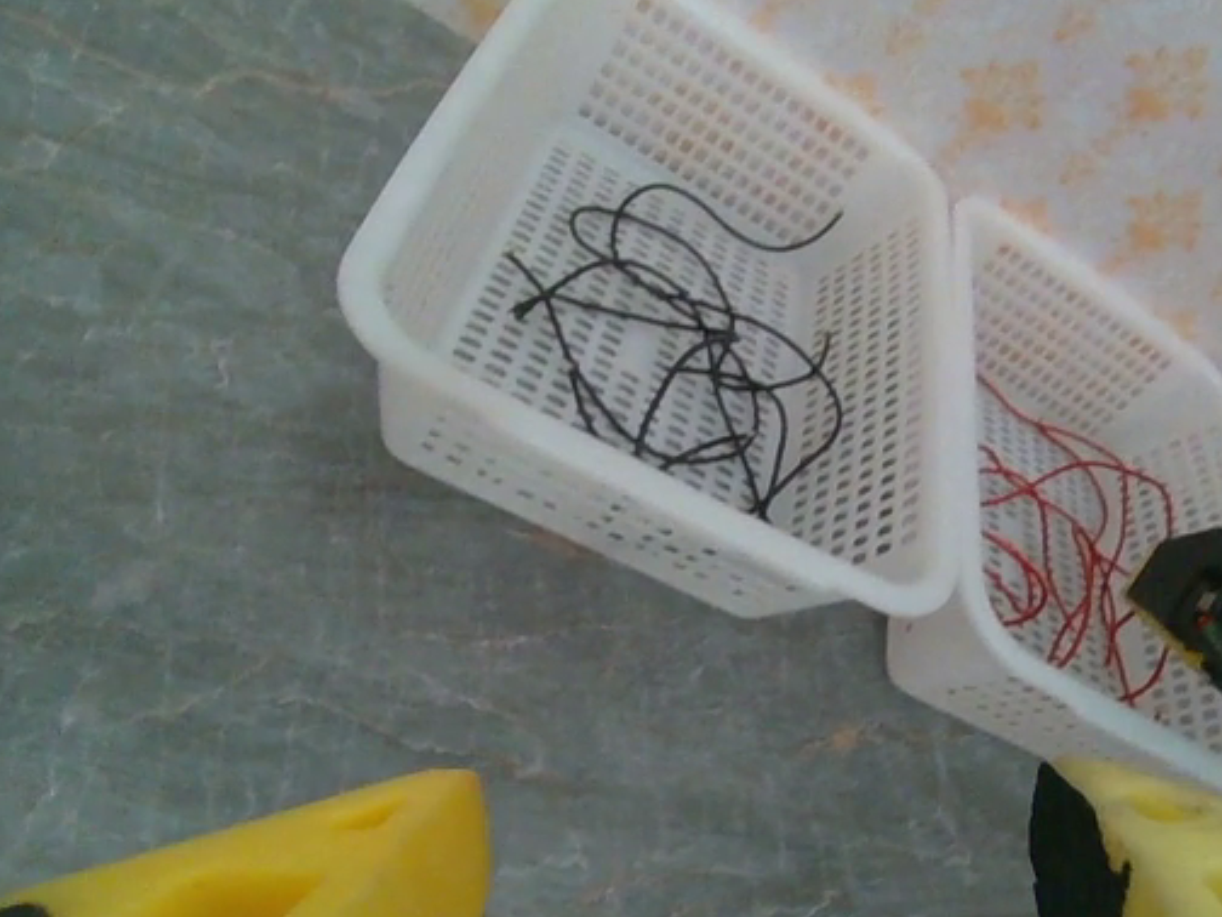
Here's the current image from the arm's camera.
Quick one: is the white basket @ 607,86 under 40 cm wide? (Y/N) Answer: Y
